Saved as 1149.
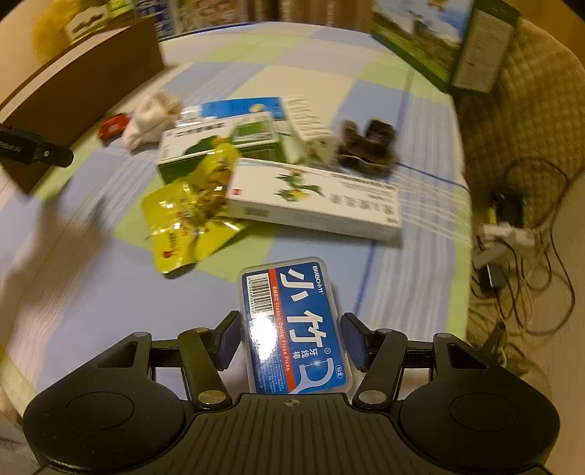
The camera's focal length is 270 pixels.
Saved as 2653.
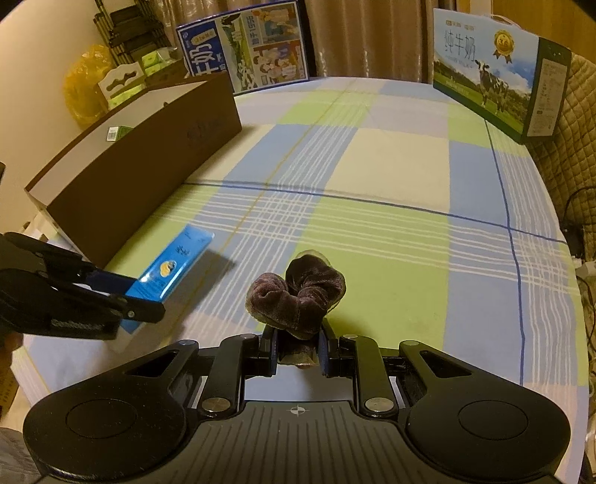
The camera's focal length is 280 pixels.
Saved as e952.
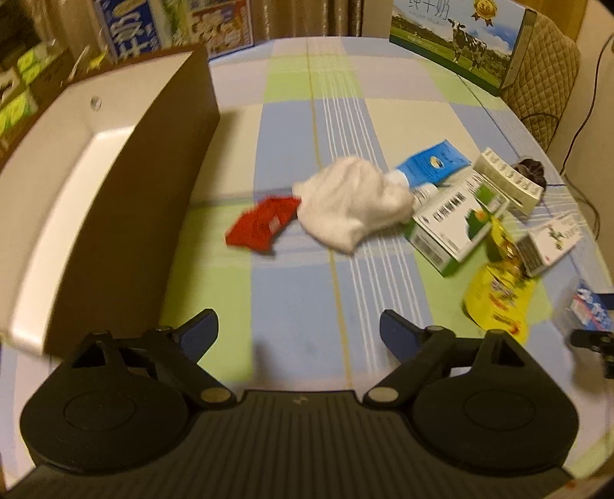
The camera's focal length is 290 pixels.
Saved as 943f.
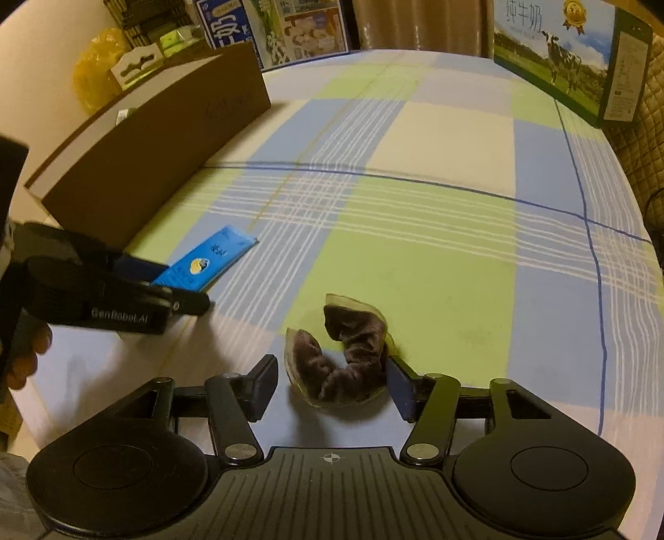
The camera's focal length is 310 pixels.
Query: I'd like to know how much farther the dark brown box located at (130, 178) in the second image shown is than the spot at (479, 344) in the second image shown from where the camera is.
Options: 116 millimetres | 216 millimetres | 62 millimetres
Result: 116 millimetres
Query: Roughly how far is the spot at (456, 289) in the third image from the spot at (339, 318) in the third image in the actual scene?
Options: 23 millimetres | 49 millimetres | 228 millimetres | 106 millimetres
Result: 106 millimetres
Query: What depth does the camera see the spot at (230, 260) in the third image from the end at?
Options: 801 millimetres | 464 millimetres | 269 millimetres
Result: 269 millimetres
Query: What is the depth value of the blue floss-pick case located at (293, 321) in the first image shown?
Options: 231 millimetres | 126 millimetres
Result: 126 millimetres
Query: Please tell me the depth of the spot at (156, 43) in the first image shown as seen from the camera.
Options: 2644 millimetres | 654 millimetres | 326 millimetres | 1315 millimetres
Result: 326 millimetres
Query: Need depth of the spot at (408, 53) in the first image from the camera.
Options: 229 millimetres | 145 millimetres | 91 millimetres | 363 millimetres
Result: 363 millimetres
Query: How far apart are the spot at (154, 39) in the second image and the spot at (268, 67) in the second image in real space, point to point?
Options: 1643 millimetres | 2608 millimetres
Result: 1643 millimetres
